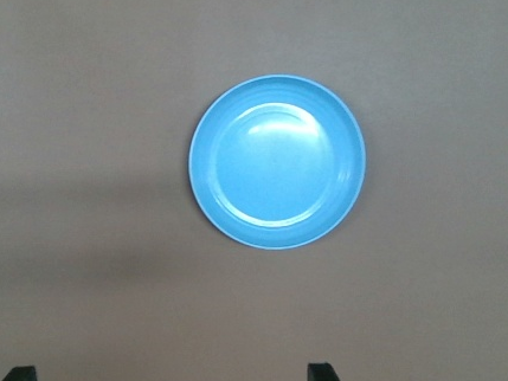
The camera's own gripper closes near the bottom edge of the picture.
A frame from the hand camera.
What's the remaining forward stroke to the blue plate at pixel (x=277, y=162), in cm? Leave out the unit.
Answer: 37.8
Looking through the gripper camera, what's the vertical distance between the gripper's aim line and the blue plate at pixel (x=277, y=162), in cm? Leave out the unit. Count up as positive.
Answer: +6.5
Quick one: lateral offset from the jaws to the blue plate at pixel (x=277, y=162), in cm? Leave out the unit. Use signs: + is left.
Answer: -10.0
